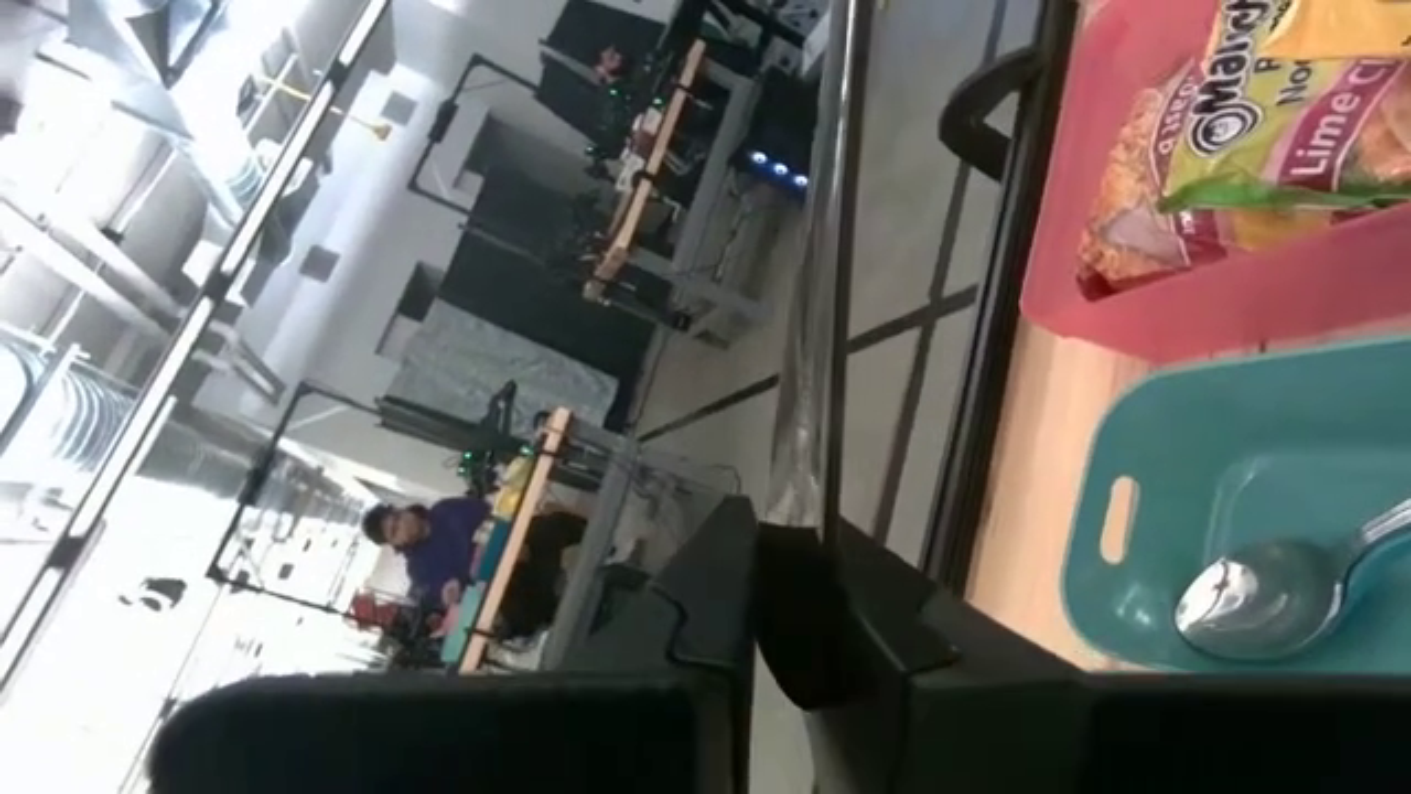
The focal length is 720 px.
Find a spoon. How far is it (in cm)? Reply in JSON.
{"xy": [1266, 598], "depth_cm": 22.9}
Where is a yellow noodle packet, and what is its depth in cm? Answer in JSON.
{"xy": [1301, 31], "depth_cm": 22.2}
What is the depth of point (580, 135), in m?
3.902
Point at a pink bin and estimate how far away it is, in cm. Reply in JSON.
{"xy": [1319, 285], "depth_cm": 23.8}
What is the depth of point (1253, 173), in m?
0.255
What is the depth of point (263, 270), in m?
3.550
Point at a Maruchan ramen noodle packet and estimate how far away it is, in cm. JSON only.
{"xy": [1295, 135], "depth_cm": 24.7}
